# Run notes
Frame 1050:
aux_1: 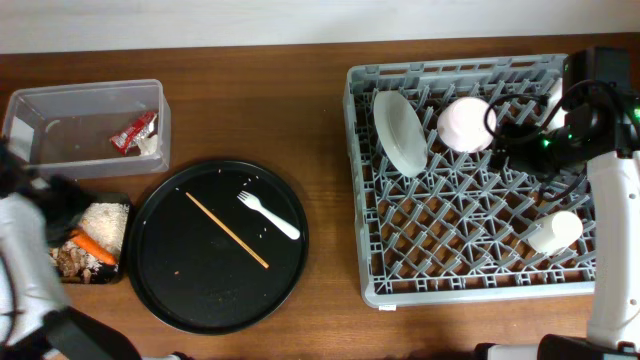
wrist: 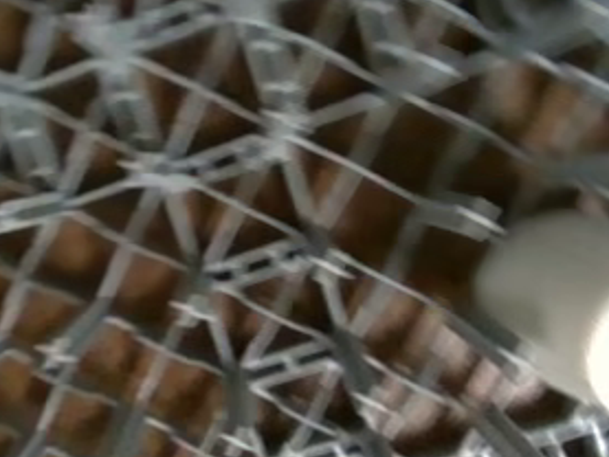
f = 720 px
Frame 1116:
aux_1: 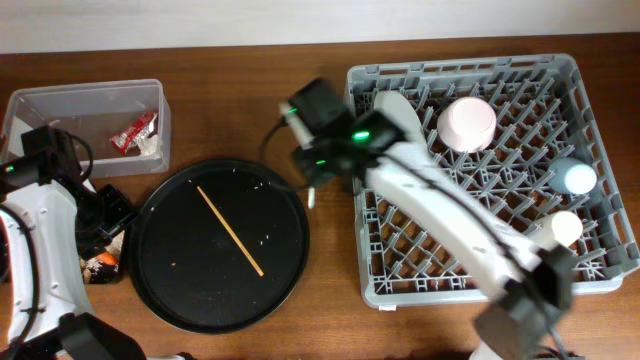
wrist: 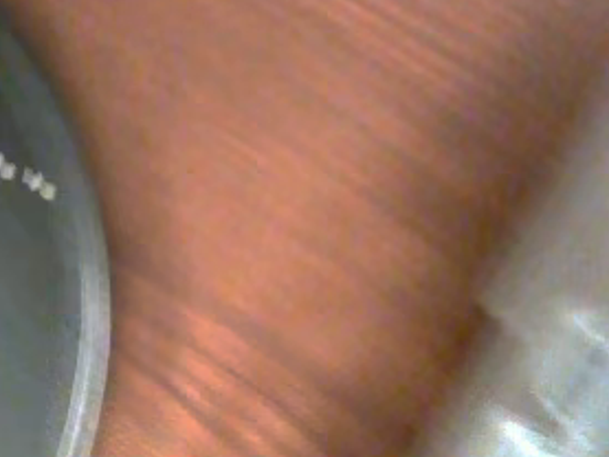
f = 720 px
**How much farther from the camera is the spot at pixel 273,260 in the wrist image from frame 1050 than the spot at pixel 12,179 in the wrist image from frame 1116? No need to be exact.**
0.06m.

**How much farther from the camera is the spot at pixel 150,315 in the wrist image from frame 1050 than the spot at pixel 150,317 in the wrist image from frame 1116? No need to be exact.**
0.07m.

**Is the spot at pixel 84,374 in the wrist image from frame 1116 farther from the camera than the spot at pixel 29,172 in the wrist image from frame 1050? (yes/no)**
No.

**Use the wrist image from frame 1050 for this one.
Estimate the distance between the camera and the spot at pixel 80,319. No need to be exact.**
0.30m.

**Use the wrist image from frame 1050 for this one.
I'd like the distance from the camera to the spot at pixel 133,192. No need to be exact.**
0.33m.

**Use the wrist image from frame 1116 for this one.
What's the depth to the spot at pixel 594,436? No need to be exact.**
0.23m.

